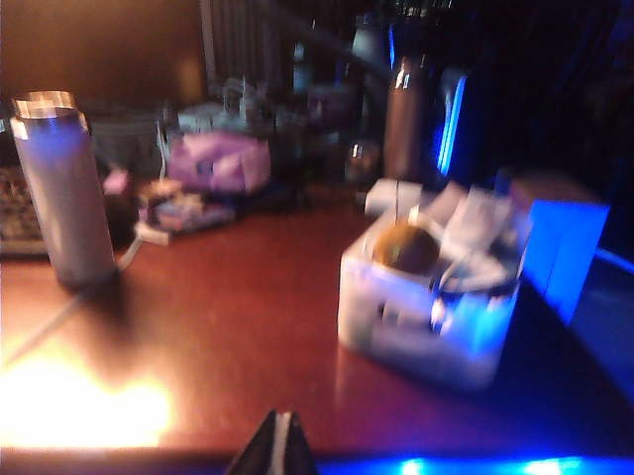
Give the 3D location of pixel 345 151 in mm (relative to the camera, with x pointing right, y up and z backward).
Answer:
(37, 161, -833)

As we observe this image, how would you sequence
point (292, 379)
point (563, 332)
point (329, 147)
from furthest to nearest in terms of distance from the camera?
point (329, 147), point (563, 332), point (292, 379)

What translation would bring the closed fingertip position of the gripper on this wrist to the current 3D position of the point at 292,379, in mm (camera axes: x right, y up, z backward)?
(-19, -83, -289)

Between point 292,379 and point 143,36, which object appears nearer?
point 292,379

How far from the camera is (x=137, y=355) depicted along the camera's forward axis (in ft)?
1.329

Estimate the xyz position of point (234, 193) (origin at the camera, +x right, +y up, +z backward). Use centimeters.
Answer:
(-14.2, 7.0, -69.8)

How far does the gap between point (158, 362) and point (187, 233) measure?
0.847 feet

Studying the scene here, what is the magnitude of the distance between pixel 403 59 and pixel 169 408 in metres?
0.622

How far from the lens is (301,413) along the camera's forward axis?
353mm

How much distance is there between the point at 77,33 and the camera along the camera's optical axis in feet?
2.375

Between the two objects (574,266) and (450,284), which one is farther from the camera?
(574,266)

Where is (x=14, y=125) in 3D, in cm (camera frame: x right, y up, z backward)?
(-29.4, 10.8, -42.6)

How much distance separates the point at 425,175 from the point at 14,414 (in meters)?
0.711

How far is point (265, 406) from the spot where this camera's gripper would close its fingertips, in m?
0.282

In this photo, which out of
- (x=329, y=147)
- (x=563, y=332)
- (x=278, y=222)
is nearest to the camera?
(x=563, y=332)

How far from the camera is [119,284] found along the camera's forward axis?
1.660ft

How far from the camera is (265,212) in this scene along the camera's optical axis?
27.32 inches

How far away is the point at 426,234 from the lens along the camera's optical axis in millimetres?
408

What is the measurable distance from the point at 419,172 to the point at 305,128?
38.0 centimetres

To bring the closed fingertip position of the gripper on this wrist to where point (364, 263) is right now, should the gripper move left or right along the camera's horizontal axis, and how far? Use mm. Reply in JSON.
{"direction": "right", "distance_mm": 43}

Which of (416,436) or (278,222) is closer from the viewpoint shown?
(416,436)

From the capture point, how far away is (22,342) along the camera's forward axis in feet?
1.362

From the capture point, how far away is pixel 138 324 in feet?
1.459

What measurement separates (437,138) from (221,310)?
79.2 centimetres

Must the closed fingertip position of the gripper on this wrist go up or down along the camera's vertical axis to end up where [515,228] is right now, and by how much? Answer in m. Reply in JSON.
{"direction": "up", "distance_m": 0.049}

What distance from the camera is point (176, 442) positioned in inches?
12.83

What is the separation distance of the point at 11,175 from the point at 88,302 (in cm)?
38.3
